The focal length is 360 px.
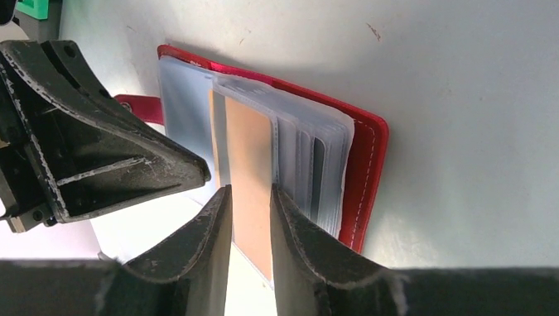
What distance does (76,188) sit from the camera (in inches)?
7.49

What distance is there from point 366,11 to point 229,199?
79 mm

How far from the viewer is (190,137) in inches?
8.37

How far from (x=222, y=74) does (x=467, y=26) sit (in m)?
0.106

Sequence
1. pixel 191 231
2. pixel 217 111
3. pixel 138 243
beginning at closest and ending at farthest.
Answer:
pixel 191 231
pixel 217 111
pixel 138 243

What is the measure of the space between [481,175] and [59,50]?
8.36 inches

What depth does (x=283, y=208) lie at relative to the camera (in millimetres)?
116

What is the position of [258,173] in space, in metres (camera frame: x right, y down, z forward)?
(-0.009, 0.007, 0.155)

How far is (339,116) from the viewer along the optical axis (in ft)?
0.420

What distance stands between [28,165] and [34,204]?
0.023 m

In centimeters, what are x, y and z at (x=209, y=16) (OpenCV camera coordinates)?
(-3.5, -7.1, 17.6)

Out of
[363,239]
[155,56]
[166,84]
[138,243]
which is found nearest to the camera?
[363,239]

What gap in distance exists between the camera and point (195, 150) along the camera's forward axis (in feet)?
0.695

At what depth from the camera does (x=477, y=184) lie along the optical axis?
10.7 cm

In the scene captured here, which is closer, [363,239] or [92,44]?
[363,239]

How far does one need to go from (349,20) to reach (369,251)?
3.49 inches

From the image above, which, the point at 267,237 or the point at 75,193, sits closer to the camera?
the point at 267,237

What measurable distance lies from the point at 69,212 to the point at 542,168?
20.4 centimetres

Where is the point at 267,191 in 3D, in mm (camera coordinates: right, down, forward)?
(-5, 14, 153)

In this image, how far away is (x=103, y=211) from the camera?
0.190 meters

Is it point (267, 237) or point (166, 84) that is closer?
point (267, 237)

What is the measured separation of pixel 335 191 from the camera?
0.135 meters

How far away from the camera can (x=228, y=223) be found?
4.99 inches
